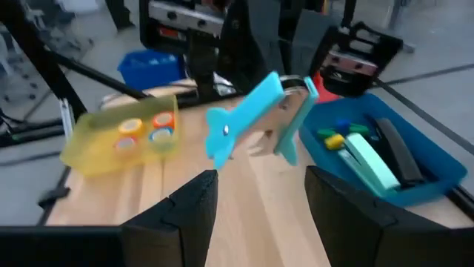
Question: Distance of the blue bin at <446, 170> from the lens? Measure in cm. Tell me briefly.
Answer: The depth is 38.9 cm.

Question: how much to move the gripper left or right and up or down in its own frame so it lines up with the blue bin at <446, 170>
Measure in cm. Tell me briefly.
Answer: It's 33.1 cm to the right and 13.7 cm down.

